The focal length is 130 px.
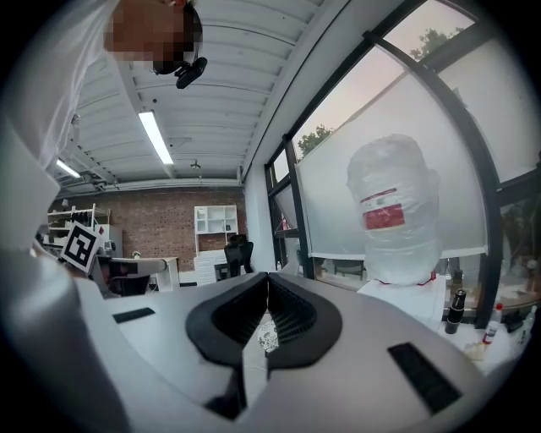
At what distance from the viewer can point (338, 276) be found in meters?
1.223

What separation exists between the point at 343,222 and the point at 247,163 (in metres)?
2.410

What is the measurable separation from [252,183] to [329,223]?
1.901 meters

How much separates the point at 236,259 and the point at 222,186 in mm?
2197

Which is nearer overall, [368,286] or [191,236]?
[368,286]

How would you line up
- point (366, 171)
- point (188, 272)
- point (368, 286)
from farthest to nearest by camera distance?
point (188, 272) → point (368, 286) → point (366, 171)

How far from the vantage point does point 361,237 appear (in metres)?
0.934

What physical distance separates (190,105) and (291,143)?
1.583m

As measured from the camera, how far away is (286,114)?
1494 mm

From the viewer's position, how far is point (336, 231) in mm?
1198

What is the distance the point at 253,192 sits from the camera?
2692 mm

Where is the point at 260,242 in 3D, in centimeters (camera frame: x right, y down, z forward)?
(-17.1, 58.2, 235.1)

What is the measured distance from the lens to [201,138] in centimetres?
197.3

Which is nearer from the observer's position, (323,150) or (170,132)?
(323,150)

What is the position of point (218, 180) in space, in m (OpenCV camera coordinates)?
(-1.275, -0.764, 3.002)

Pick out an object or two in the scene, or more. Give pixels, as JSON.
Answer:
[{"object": "bottle", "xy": [396, 211]}]

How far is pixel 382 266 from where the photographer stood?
30.1 cm

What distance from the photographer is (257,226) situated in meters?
2.492
